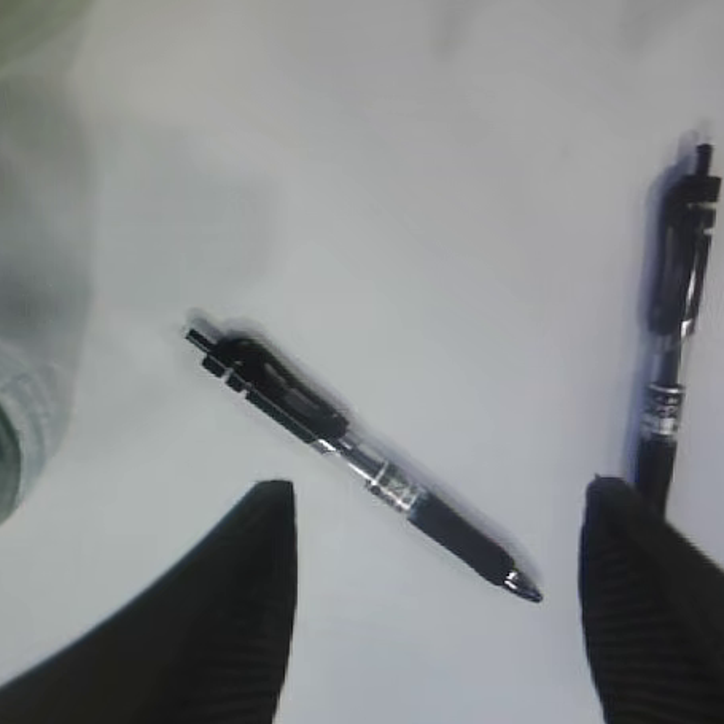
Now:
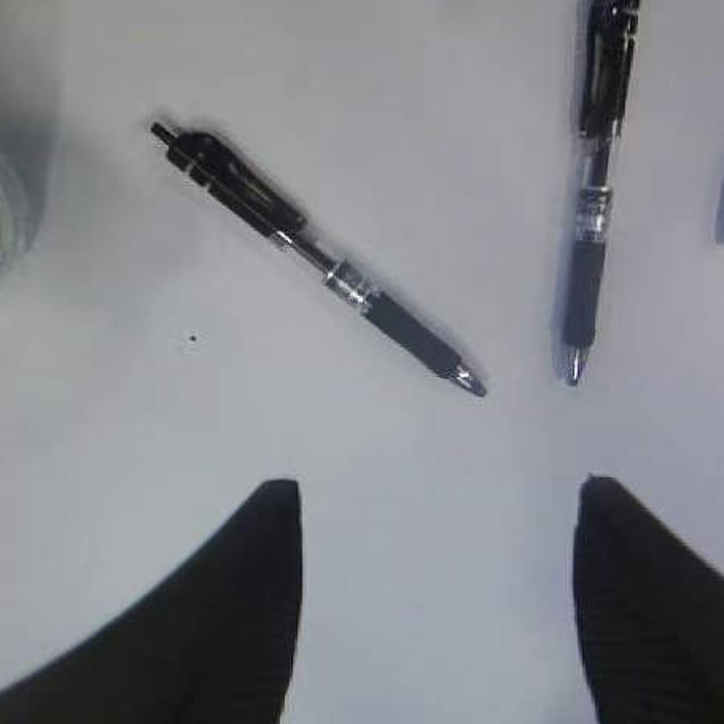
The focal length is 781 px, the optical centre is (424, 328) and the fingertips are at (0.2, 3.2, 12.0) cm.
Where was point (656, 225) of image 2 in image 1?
out of view
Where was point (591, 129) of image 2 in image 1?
[661, 327]
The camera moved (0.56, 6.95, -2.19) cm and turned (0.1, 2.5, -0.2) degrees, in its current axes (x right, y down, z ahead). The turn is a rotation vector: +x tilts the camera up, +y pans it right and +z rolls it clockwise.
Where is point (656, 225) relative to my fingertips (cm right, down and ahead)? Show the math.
In image 1: out of view, so can't triangulate
Depth ≈ 28.5 cm
Right of the camera = (x − centre x) × depth / focal length = (656 − 424) × 28.5 / 781 = 8.5 cm
Down from the camera = (y − centre y) × depth / focal length = (225 − 328) × 28.5 / 781 = -3.8 cm
Offset = (right, down, depth) − fingertips = (8.5, -3.8, 28.5) − (0.2, 3.2, 12.0) = (8.3, -7.0, 16.5) cm
Between the fingers? no
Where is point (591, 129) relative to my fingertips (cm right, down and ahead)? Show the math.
In image 1: (661, 327)
Lens distortion: small
With the camera's turn undone = (661, 327) rotated by (-0.1, -2.5, 0.2) degrees = (624, 329)
Disparity in y = 329 − 129 = 200 px
Pixels from centre = 329 − 328 = 1 px
Depth = (focal length × move down − pixels from centre × move ahead) / disparity = (781 × 6.95 − 1 × (-2.19)) / 200 = (5427.95 − (-2.19)) / 200 = 5430.14 / 200 = 27.2 cm
Right of the camera = (x − centre x) × depth / focal length = (591 − 424) × 27.2 / 781 = 5.8 cm
Down from the camera = (y − centre y) × depth / focal length = (129 − 328) × 27.2 / 781 = -6.9 cm
Offset = (right, down, depth) − fingertips = (5.8, -6.9, 27.2) − (0.2, 3.2, 12.0) = (5.6, -10.1, 15.2) cm
Between the fingers? no
